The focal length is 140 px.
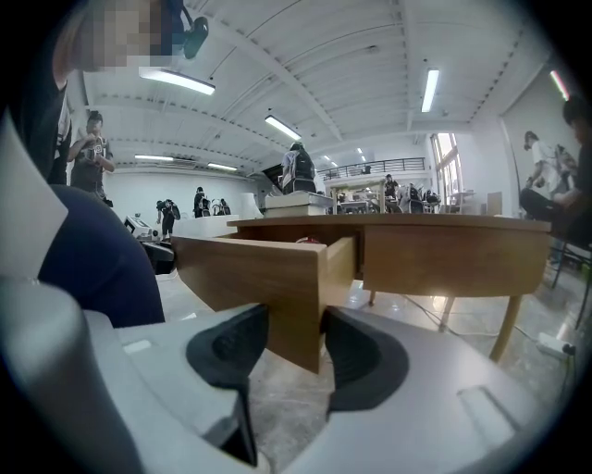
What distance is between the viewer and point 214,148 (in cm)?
375.6

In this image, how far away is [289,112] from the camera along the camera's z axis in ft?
8.607

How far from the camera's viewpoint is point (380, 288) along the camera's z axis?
20.5cm

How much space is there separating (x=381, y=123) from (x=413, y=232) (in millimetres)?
4574

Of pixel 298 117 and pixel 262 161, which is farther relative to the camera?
pixel 262 161

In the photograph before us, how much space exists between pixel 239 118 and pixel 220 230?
8.896ft

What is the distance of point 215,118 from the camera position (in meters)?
2.414

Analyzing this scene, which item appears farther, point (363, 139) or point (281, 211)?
point (363, 139)

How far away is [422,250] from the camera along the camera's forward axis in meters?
0.154

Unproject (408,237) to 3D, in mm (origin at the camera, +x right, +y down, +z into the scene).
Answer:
(155, 2, 164)

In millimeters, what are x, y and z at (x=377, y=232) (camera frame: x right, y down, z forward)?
(118, -4, 187)

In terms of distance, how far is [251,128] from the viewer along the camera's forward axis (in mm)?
3088

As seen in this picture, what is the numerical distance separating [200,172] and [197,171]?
0.403 feet

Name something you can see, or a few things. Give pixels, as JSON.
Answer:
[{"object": "board", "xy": [260, 269]}]

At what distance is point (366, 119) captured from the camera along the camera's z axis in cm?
278.5

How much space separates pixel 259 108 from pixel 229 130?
3.276 ft

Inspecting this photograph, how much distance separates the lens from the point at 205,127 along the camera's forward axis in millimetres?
2622

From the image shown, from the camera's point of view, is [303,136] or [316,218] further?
[303,136]
